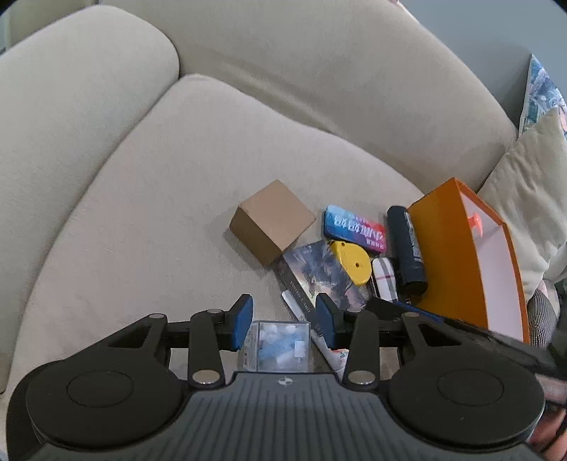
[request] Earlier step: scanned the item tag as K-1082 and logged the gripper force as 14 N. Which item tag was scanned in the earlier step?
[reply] The scanned item tag was K-1082.
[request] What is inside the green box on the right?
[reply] The box is orange, not green.
[request] Estimate how far from the lens the tape measure @ <350, 262> is. Answer in metres.
[reply] approximately 0.289m
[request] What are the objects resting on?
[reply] A pale sofa seat
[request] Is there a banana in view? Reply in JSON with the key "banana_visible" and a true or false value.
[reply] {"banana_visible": false}
[request] Quick check: how far is the point @ <354, 228> from the small cardboard box @ <273, 221> in metres?
[reply] approximately 0.127m
